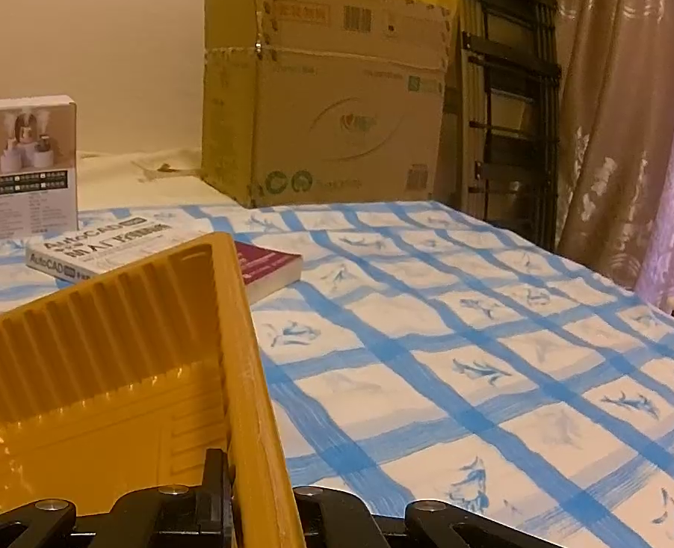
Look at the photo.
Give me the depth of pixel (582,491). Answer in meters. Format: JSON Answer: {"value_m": 0.325}
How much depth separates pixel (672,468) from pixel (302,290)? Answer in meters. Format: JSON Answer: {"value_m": 0.232}
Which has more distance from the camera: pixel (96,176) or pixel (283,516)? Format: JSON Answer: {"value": "pixel (96,176)"}
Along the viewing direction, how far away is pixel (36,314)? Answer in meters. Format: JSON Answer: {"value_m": 0.273}
